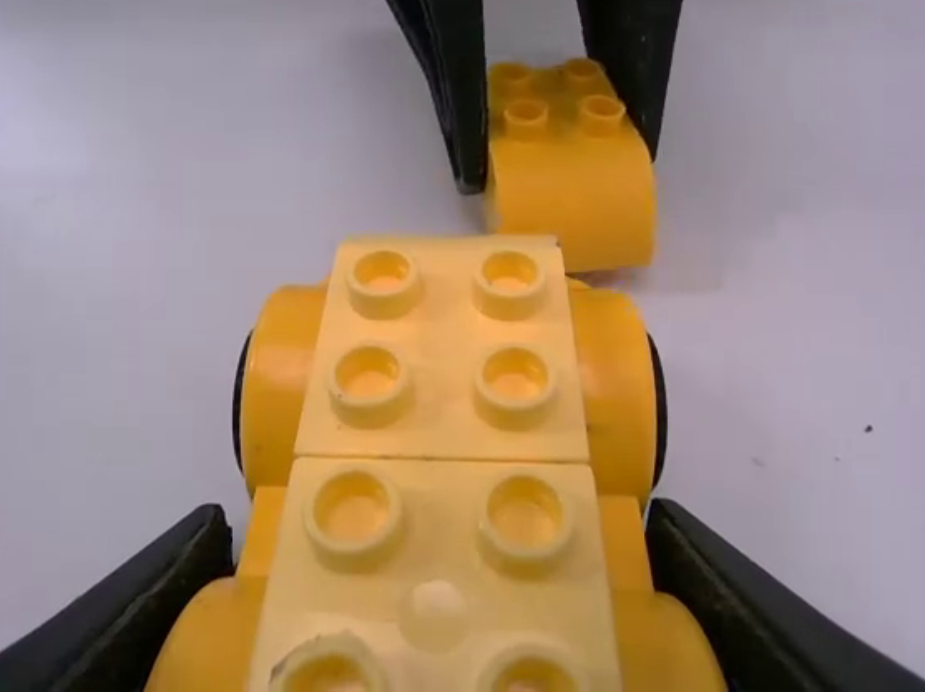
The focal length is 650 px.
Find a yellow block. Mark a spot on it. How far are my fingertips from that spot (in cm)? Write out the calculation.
Where the fingertips would meet: at (438, 540), depth ≈ 9.5 cm
Yellow block: at (570, 176), depth ≈ 13.2 cm
Ahead = object depth − fingertip depth = 13.2 − 9.5 = 3.7 cm
Right of the fingertips ≈ 2.7 cm
Down from the fingertips ≈ -6.0 cm
Straight-line distance = √(ahead² + right² + down²) = √(3.7² + 2.7² + (-6.0)²) = 7.5 cm
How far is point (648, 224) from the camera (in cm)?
13.3
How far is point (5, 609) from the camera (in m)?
0.096
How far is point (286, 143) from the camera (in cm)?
17.6
